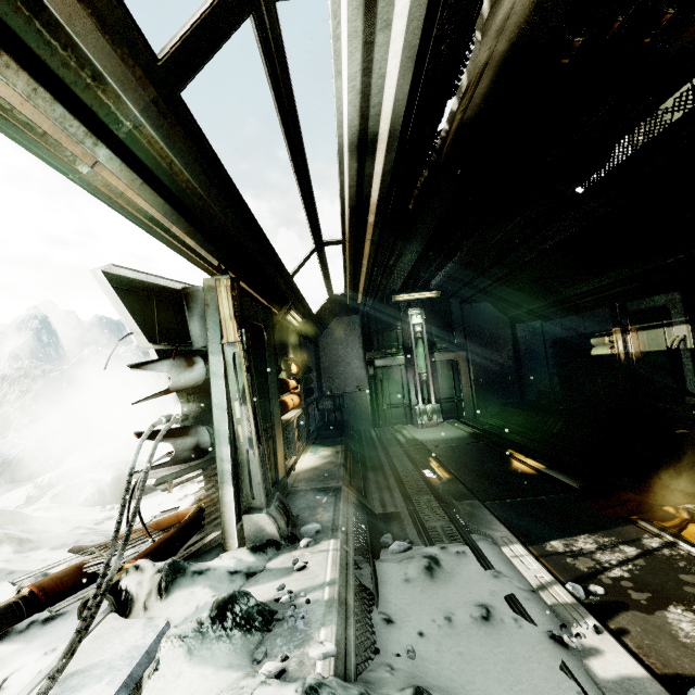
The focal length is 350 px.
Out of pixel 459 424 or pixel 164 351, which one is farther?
pixel 459 424

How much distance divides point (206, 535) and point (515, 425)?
9261mm

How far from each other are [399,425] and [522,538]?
8190mm

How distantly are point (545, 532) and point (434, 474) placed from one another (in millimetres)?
2712

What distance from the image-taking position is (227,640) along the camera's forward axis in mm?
2115

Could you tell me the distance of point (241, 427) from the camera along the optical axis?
3352mm

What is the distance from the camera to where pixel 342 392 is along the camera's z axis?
481 inches

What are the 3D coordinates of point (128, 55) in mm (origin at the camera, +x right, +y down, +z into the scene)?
(-935, -1246, 1485)

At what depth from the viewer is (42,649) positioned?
2596mm

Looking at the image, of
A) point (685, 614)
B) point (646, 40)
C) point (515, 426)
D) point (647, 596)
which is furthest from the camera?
point (515, 426)

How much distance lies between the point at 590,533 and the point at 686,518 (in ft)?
3.31

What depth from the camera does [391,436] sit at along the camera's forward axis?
34.4ft

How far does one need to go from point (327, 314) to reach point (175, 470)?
7589 mm

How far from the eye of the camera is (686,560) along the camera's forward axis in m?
3.27

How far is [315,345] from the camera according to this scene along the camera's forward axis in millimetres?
12336

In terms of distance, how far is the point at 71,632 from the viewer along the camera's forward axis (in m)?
2.76

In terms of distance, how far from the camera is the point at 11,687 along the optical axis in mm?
2336

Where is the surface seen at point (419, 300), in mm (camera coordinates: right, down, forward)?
(2489, -1628, 11977)

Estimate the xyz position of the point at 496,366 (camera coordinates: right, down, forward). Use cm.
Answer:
(527, 67, 1226)

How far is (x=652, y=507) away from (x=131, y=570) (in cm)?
554

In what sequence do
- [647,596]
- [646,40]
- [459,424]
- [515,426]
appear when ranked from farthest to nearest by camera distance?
1. [459,424]
2. [515,426]
3. [646,40]
4. [647,596]

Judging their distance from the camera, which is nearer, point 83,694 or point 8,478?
point 83,694
